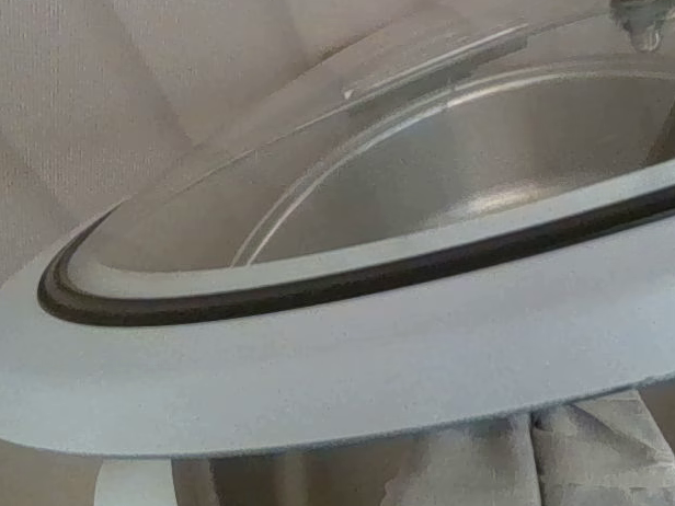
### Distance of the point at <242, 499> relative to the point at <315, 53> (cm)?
25.2 cm

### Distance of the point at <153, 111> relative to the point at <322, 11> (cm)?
10.7 cm

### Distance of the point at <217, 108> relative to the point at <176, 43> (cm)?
4.2 cm

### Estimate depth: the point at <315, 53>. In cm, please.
41.9 cm

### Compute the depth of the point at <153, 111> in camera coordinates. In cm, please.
41.5 cm

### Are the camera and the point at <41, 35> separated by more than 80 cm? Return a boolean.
false

